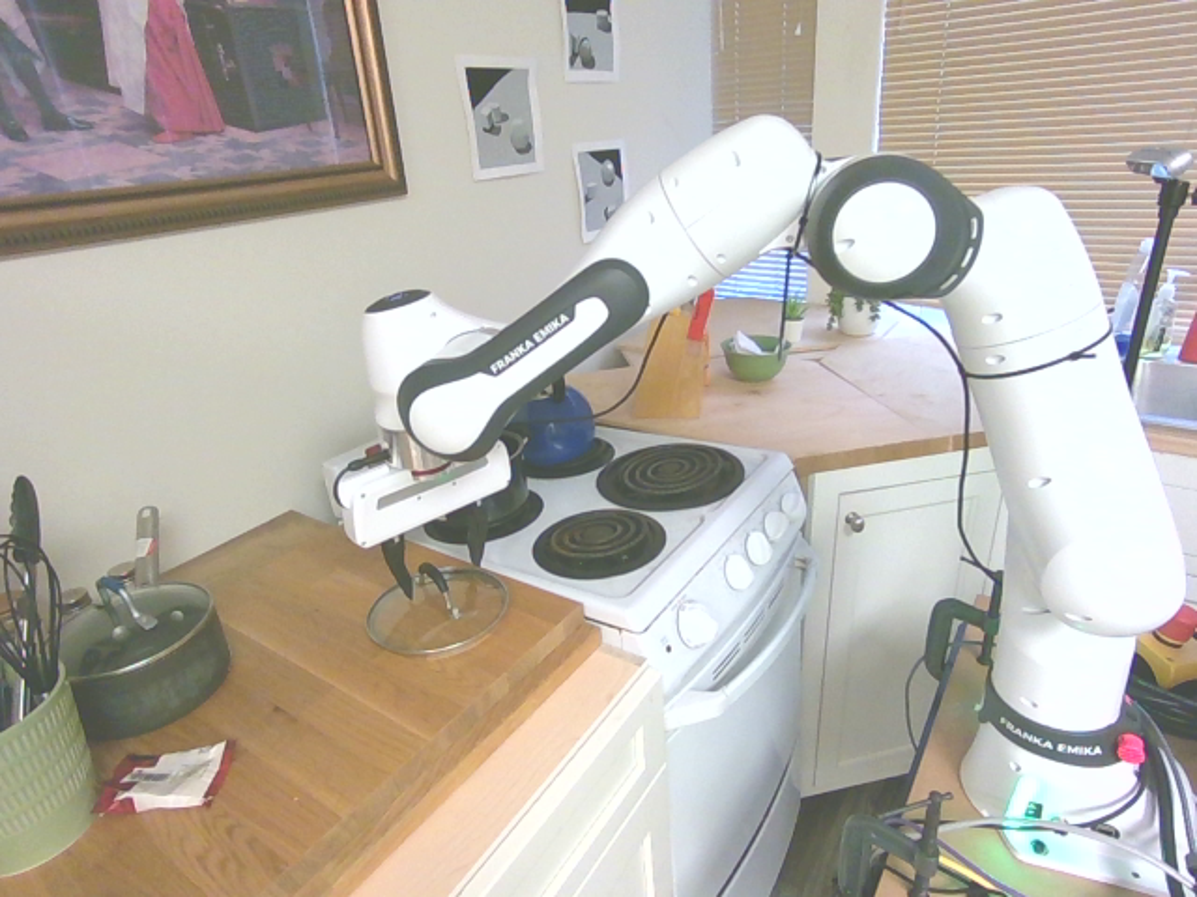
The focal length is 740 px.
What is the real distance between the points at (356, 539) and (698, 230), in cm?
47.5
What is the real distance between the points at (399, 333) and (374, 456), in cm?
14.3
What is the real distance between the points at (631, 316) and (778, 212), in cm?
14.3
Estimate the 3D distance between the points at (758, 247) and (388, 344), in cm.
36.3
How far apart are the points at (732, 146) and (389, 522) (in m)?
0.51
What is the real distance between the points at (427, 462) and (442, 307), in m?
0.17
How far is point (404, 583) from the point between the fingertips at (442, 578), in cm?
5.7
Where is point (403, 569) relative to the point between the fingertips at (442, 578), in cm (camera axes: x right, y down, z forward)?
-3.3, -2.1, -5.6
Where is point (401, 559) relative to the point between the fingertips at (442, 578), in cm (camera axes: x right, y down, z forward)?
-3.4, -3.2, -6.2
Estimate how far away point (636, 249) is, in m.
0.61
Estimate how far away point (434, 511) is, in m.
0.84
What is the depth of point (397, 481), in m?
0.80
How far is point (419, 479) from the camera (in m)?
0.82
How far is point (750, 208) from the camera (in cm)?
58.4
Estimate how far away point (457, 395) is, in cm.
64.3
